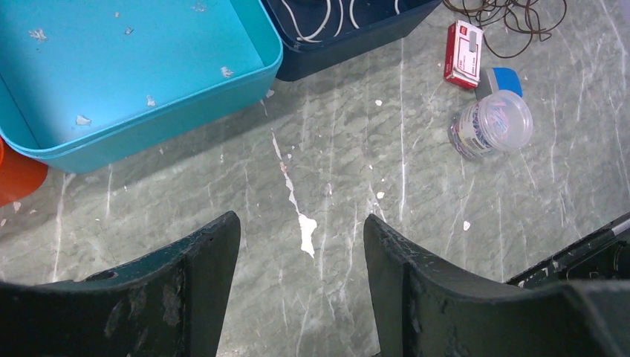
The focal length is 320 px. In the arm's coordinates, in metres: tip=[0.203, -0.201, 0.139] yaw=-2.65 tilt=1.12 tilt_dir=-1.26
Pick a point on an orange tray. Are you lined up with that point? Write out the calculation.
Orange tray: at (22, 171)
Going straight down, the gripper lands at: (254, 230)
Offset right in the picture ≈ -0.156 m
Offset up in the picture ≈ 0.033 m
Picture right, in the arm's axes = (cos(yaw), sin(yaw)) = (cos(-2.65), sin(-2.65)) = (-0.882, -0.472)
Picture up, in the arm's axes = (-sin(yaw), cos(yaw)) = (0.472, -0.882)
Move = offset right × picture right + offset up × picture up = -0.156 × (-0.882, -0.472) + 0.033 × (0.472, -0.882) = (0.153, 0.045) m
Target = tip + move = (0.203, -0.201) + (0.153, 0.045) = (0.356, -0.156) m
Length of the move = √(0.153² + 0.045²) = 0.159 m
Lined up (within 0.02 m)? 0.159 ≥ 0.02, so no
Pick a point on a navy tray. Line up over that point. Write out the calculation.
Navy tray: at (385, 26)
Going straight down, the gripper lands at: (254, 230)
Offset right in the picture ≈ 0.100 m
Offset up in the picture ≈ 0.180 m
Picture right, in the arm's axes = (cos(yaw), sin(yaw)) = (cos(-2.65), sin(-2.65)) = (-0.882, -0.472)
Picture up, in the arm's axes = (-sin(yaw), cos(yaw)) = (0.472, -0.882)
Move = offset right × picture right + offset up × picture up = 0.100 × (-0.882, -0.472) + 0.180 × (0.472, -0.882) = (-0.003, -0.206) m
Target = tip + move = (0.203, -0.201) + (-0.003, -0.206) = (0.200, -0.407) m
Length of the move = √((-0.003)² + (-0.206)²) = 0.206 m
Lined up before moving (within 0.02 m)? 0.206 ≥ 0.02, so no
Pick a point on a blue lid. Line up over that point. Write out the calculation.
Blue lid: at (508, 82)
Going straight down, the gripper lands at: (254, 230)
Offset right in the picture ≈ 0.276 m
Offset up in the picture ≈ 0.172 m
Picture right, in the arm's axes = (cos(yaw), sin(yaw)) = (cos(-2.65), sin(-2.65)) = (-0.882, -0.472)
Picture up, in the arm's axes = (-sin(yaw), cos(yaw)) = (0.472, -0.882)
Move = offset right × picture right + offset up × picture up = 0.276 × (-0.882, -0.472) + 0.172 × (0.472, -0.882) = (-0.162, -0.282) m
Target = tip + move = (0.203, -0.201) + (-0.162, -0.282) = (0.041, -0.483) m
Length of the move = √((-0.162)² + (-0.282)²) = 0.325 m
Lined up before moving (within 0.02 m)? 0.325 ≥ 0.02, so no
